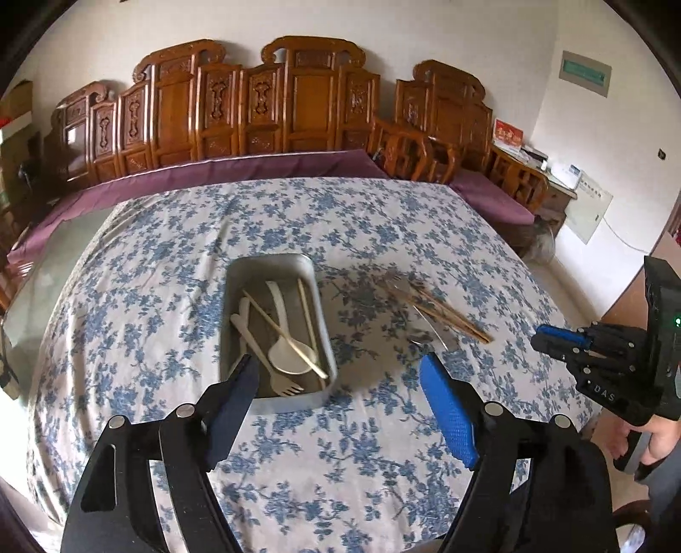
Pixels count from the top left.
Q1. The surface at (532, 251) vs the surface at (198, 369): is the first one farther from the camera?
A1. Yes.

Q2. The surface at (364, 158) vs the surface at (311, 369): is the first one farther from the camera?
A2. Yes.

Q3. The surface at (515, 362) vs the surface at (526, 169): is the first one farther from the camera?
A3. No.

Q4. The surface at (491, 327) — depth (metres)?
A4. Approximately 0.393 m.

